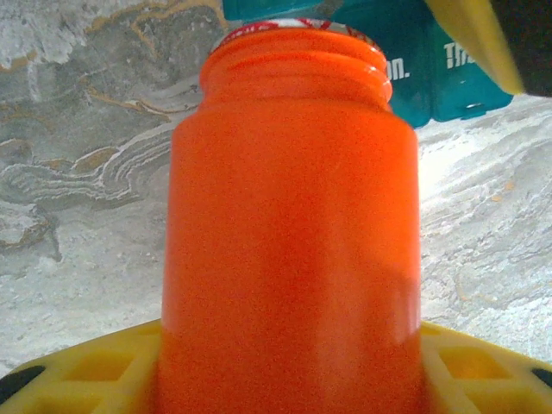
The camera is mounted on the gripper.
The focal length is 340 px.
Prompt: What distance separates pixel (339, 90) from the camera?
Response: 2.4 in.

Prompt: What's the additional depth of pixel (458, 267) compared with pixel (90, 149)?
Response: 1.6 in.

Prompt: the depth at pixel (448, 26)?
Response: 3.4 in.

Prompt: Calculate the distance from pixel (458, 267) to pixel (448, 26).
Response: 4.4 in.

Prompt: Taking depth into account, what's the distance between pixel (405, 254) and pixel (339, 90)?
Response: 1.3 in.

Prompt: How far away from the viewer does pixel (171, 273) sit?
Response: 2.5 in.

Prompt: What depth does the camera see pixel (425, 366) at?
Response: 2.4 in.

